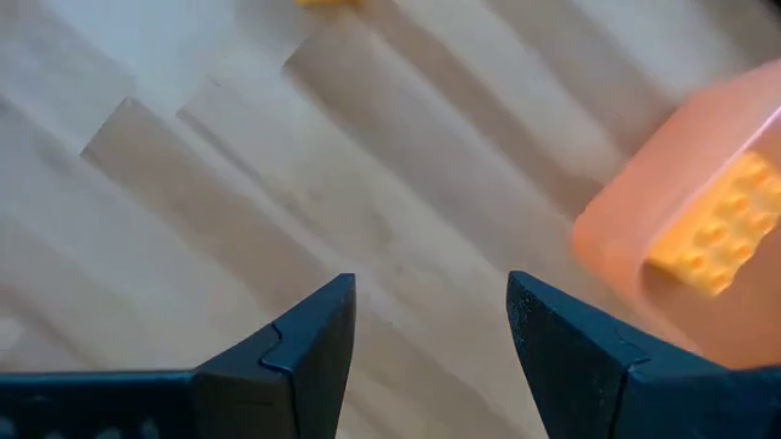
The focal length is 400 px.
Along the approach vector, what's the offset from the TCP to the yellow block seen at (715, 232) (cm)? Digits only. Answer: 7.7
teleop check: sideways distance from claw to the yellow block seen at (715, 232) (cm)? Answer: right: 14.1
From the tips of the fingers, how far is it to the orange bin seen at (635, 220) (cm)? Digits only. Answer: 10.0
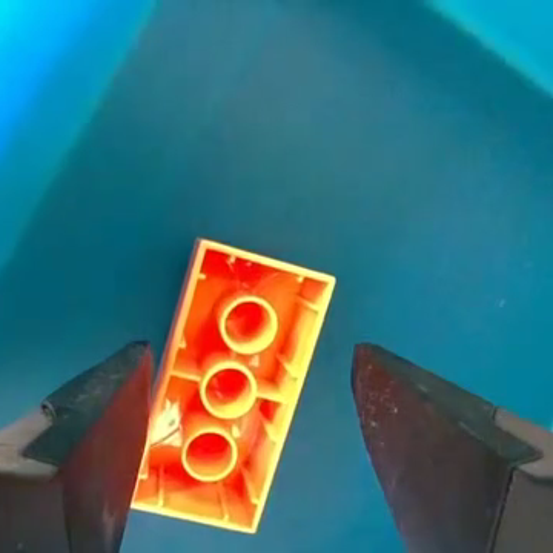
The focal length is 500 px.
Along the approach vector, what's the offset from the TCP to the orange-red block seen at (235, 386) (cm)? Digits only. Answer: 1.1
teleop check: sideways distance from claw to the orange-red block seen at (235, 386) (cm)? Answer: left: 0.5
